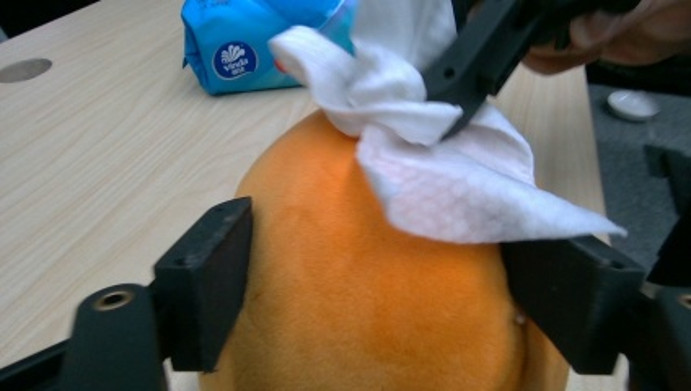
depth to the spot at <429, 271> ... 7.9 cm.
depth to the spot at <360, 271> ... 8.0 cm.
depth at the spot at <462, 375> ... 7.6 cm.
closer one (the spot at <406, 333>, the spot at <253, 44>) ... The spot at <406, 333>.
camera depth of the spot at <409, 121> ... 8.9 cm.
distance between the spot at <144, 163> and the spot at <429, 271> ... 24.1 cm.
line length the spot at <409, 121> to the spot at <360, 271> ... 3.9 cm.
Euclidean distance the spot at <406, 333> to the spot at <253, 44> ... 26.3 cm.
